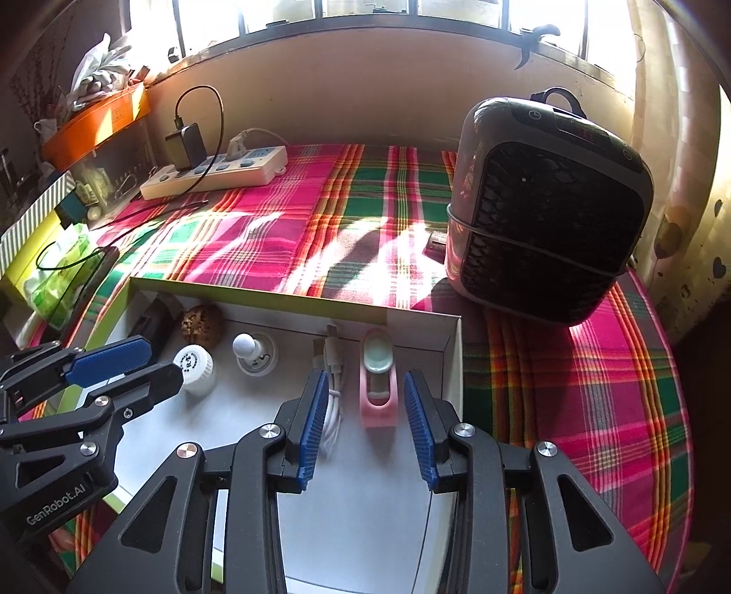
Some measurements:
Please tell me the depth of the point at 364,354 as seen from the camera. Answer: 13.7 centimetres or so.
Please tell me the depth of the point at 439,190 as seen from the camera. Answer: 28.4 centimetres or so.
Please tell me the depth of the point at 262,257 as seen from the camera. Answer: 22.0 centimetres or so.
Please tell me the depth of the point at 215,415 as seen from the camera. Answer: 13.8 centimetres or so.
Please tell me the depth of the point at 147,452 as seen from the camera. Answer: 11.9 centimetres or so.
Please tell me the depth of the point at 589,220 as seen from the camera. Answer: 10.0 centimetres or so.
